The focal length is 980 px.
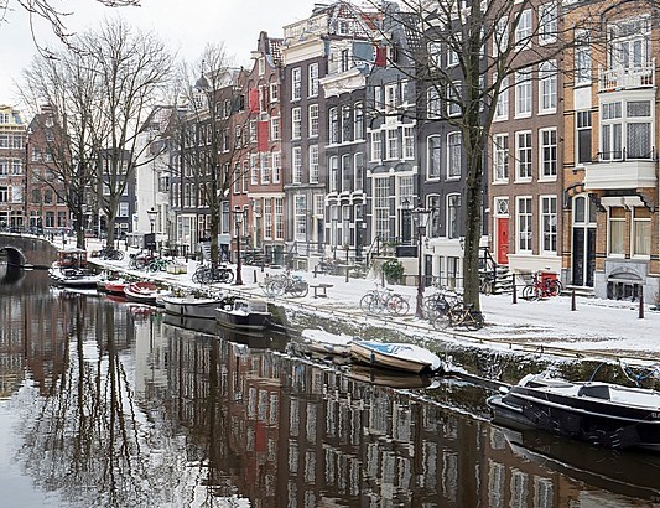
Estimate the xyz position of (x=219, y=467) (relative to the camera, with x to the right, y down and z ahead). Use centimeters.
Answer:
(-209, 405, 1867)

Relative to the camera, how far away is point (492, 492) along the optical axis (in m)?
16.8

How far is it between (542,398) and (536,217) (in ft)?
61.7

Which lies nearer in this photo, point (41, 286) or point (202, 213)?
point (41, 286)

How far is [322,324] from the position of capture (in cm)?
3332

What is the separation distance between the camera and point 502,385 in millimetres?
23893

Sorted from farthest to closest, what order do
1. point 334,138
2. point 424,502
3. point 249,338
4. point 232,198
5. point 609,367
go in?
point 232,198, point 334,138, point 249,338, point 609,367, point 424,502

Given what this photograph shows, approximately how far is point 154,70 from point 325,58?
10817 millimetres

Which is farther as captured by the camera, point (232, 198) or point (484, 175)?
point (232, 198)

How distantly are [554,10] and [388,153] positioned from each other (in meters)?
14.8

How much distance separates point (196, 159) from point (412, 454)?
36943 millimetres

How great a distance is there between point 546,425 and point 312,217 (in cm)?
3904

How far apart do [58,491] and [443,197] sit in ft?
97.6

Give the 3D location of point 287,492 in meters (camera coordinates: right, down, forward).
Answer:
(-0.73, 4.11, 17.01)

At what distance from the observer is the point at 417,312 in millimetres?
31223

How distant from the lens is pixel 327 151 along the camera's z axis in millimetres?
56549

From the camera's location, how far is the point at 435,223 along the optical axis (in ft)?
148

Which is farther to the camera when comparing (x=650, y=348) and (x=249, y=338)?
(x=249, y=338)

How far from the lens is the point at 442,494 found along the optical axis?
54.7 feet

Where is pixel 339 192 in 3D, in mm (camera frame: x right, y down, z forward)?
(556, -3441, 55081)

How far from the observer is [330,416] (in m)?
22.8

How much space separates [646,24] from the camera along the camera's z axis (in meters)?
31.6

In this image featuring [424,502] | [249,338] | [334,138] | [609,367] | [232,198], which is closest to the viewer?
[424,502]
